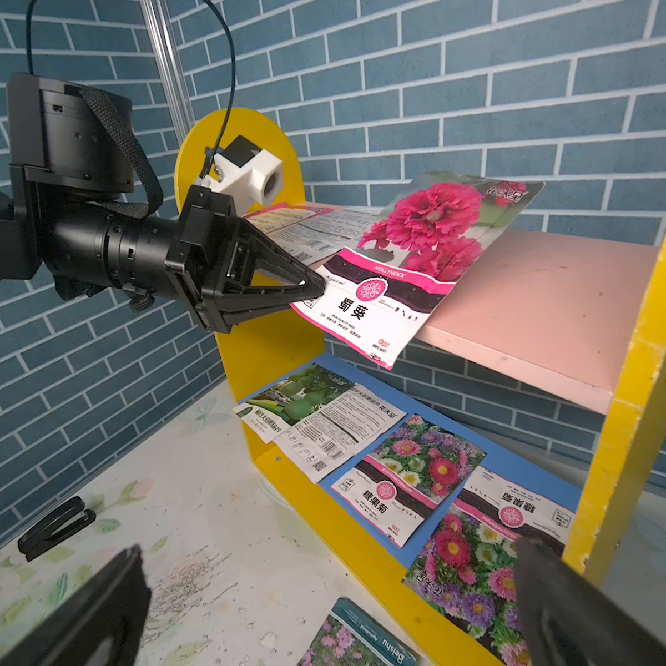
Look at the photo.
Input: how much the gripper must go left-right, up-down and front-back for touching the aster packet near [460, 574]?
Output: right: 5.4 in, down: 10.5 in, forward: 6.9 in
